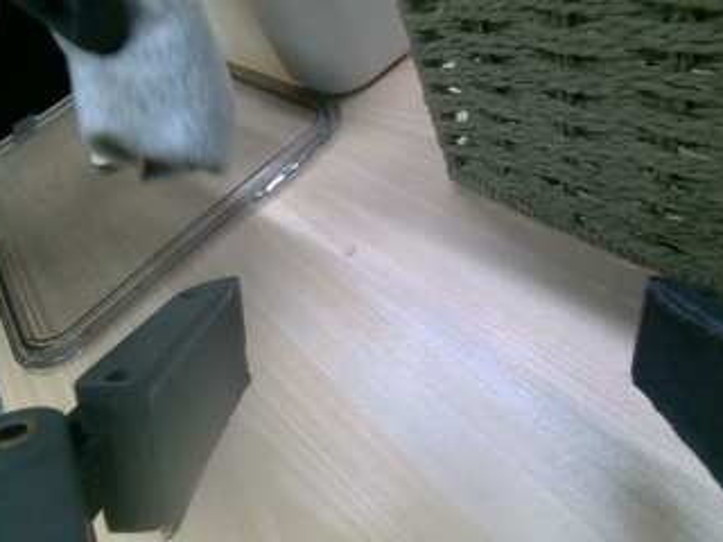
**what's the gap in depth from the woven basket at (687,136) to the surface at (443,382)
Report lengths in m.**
0.044 m

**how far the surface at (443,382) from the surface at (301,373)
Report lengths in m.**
0.053 m

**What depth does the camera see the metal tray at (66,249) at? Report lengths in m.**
0.291 m

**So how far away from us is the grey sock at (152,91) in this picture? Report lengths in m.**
0.161 m

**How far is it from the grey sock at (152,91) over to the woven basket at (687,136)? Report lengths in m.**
0.155 m

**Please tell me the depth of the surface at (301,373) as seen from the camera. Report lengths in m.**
0.177 m

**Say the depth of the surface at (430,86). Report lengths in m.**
0.172 m

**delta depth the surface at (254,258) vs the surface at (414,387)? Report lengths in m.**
0.070 m

